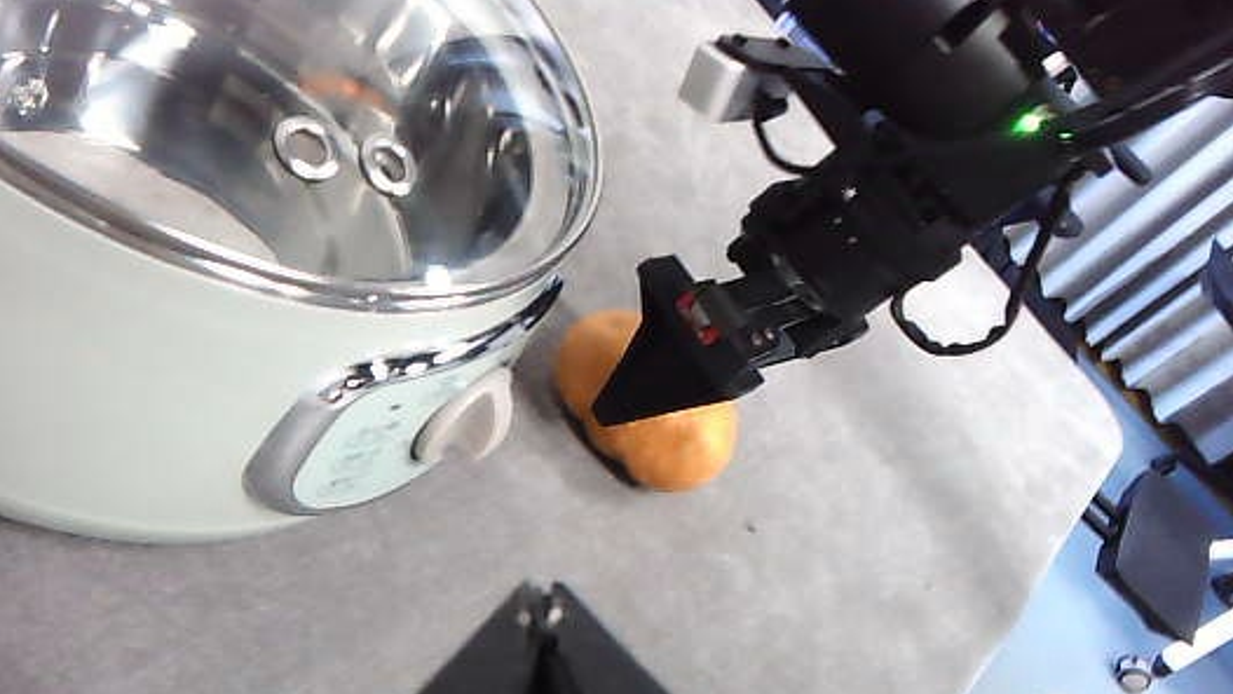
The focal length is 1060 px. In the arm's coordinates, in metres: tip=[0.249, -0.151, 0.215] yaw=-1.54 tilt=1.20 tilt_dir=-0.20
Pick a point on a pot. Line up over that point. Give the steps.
Pot: at (55, 345)
Where the gripper would land: below the image
Gap right in the image ≈ -0.070 m
Gap up in the image ≈ 0.115 m
Image right, in the arm's axes = (cos(yaw), sin(yaw)) = (cos(-1.54), sin(-1.54)) = (0.031, -1.000)
Image up, in the arm's axes = (-sin(yaw), cos(yaw)) = (1.000, 0.031)
Move = gap right * image right + gap up * image up = -0.070 * (0.031, -1.000) + 0.115 * (1.000, 0.031) = (0.113, 0.074) m
Target = tip + move = (0.249, -0.151) + (0.113, 0.074) = (0.362, -0.077) m
Length of the move = sqrt(0.113^2 + 0.074^2) = 0.135 m
Lined up to begin with (within 0.02 m)? 0.135 >= 0.02, so no
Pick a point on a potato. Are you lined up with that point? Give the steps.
Potato: at (645, 430)
Where the gripper would land: below the image
Gap right in the image ≈ 0.156 m
Gap up in the image ≈ 0.246 m
Image right, in the arm's axes = (cos(yaw), sin(yaw)) = (cos(-1.54), sin(-1.54)) = (0.031, -1.000)
Image up, in the arm's axes = (-sin(yaw), cos(yaw)) = (1.000, 0.031)
Move = gap right * image right + gap up * image up = 0.156 * (0.031, -1.000) + 0.246 * (1.000, 0.031) = (0.251, -0.148) m
Target = tip + move = (0.249, -0.151) + (0.251, -0.148) = (0.500, -0.299) m
Length of the move = sqrt(0.251^2 + (-0.148)^2) = 0.291 m
Lined up (within 0.02 m)? 0.291 >= 0.02, so no
